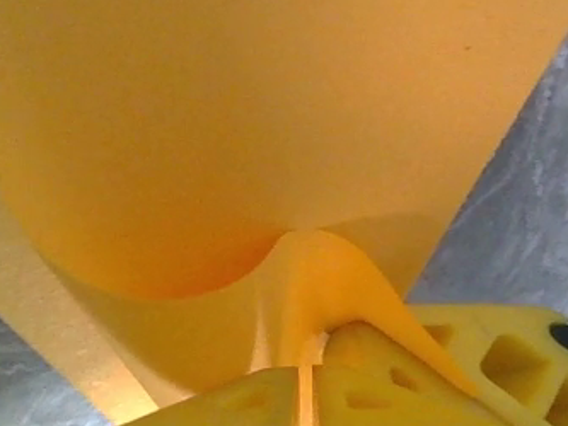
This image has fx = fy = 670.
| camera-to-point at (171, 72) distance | 7.3 cm |
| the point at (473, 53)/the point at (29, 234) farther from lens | the point at (473, 53) |
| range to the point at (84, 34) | 6.4 cm |
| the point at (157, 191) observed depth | 8.2 cm |
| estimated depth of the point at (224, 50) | 7.6 cm |
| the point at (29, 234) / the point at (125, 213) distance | 1.1 cm |
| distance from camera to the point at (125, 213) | 8.0 cm |
